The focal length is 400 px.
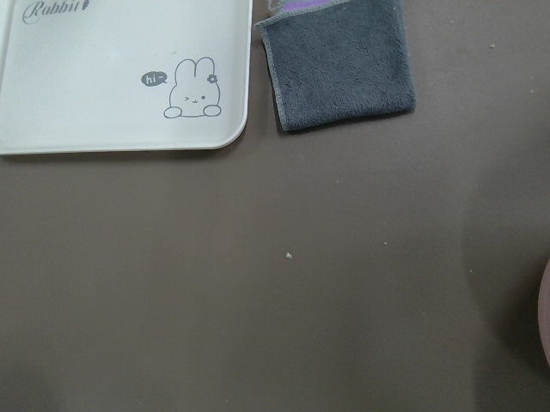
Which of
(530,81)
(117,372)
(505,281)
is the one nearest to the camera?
(505,281)

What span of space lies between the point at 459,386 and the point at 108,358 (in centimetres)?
30.5

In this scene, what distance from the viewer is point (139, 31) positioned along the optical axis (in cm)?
42.1

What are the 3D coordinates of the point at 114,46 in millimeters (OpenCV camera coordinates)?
(-172, -169, 424)

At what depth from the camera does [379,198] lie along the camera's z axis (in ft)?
1.135

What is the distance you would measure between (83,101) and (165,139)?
0.107 metres

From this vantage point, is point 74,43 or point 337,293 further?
point 74,43

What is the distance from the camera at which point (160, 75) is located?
407mm

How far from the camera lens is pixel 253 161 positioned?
0.374 m

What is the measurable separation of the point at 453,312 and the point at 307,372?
129 millimetres

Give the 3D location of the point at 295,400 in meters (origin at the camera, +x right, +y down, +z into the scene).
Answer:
(0.016, 0.164, 0.332)

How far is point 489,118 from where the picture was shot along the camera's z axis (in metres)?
0.339

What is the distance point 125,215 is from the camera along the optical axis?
39.1cm

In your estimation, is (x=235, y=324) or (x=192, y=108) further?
(x=192, y=108)

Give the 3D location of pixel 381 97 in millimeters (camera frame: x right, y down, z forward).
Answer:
(93, -94, 349)

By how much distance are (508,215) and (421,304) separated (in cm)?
10.2

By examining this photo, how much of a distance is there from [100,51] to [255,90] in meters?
0.182

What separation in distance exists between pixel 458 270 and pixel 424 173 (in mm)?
85

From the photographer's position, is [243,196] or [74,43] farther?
[74,43]

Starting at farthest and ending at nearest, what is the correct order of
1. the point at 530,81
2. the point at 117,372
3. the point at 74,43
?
the point at 74,43 → the point at 117,372 → the point at 530,81

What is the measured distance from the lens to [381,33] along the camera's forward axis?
0.359m

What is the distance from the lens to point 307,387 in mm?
332

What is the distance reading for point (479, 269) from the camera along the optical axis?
1.054ft
